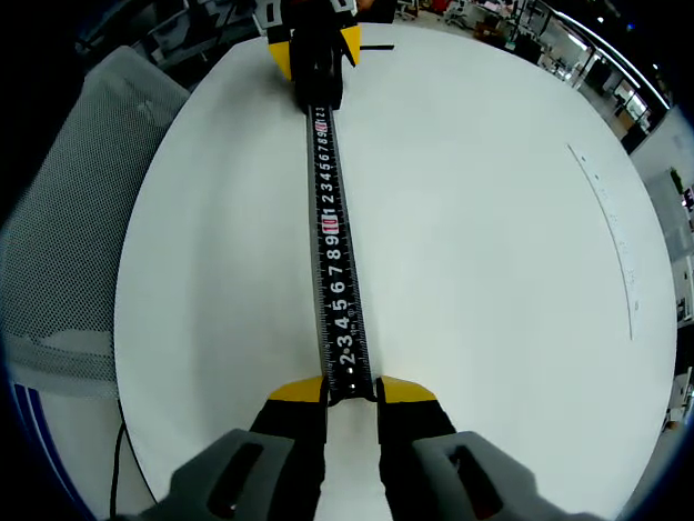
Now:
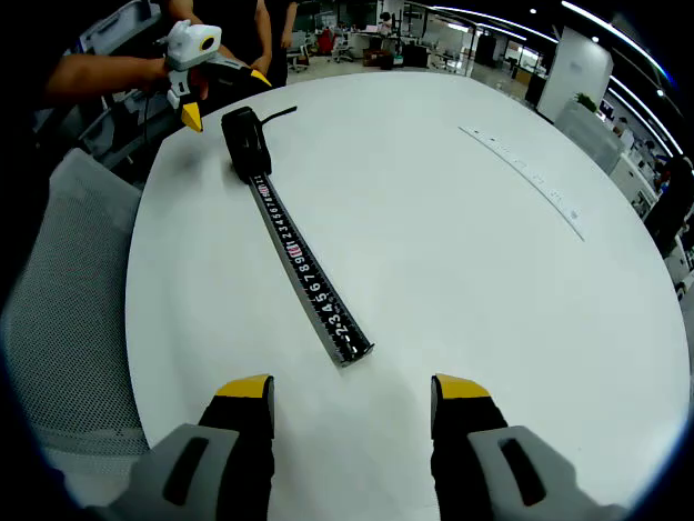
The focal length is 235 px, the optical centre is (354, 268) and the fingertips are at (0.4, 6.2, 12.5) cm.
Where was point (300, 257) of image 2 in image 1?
[334, 236]
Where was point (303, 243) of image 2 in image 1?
[345, 218]
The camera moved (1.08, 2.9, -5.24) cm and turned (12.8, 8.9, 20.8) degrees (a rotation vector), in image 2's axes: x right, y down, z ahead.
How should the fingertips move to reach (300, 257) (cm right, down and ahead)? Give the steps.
Same point in image 1: (334, 236)
Lens distortion: small
Without the rotation = (334, 236) rotated by (-12.8, -8.9, -20.8) degrees = (296, 304)
Disparity in y = 304 - 257 = 47 px
Pixels from centre = 304 - 268 = 36 px
Depth = (focal length * move down - pixels from centre * move ahead) / disparity = (235 * 2.9 - 36 * (-5.24)) / 47 = (681.5 - (-188.64)) / 47 = 870.14 / 47 = 18.5 cm
Right of the camera ≈ -4.4 cm
Down from the camera ≈ -0.9 cm
From the fingertips = (right, down, depth) - fingertips = (-4.4, -0.9, 18.5) - (0.4, 6.2, 12.5) = (-4.8, -7.1, 6.0) cm
Between the fingers? no
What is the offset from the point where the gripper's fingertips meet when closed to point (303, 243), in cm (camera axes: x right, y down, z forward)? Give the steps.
Same point in image 1: (345, 218)
Lens distortion: small
Without the rotation = (345, 218) rotated by (-12.8, -8.9, -20.8) degrees = (301, 283)
Disparity in y = 283 - 243 = 40 px
Pixels from centre = 283 - 268 = 15 px
Depth = (focal length * move down - pixels from centre * move ahead) / disparity = (235 * 2.9 - 15 * (-5.24)) / 40 = (681.5 - (-78.6)) / 40 = 760.1 / 40 = 19.0 cm
Right of the camera = (x - centre x) * depth / focal length = (303 - 354) * 19.0 / 235 = -4.1 cm
Down from the camera = (y - centre y) * depth / focal length = (243 - 268) * 19.0 / 235 = -2.0 cm
From the fingertips = (right, down, depth) - fingertips = (-4.1, -2.0, 19.0) - (0.4, 6.2, 12.5) = (-4.5, -8.2, 6.5) cm
Between the fingers? no
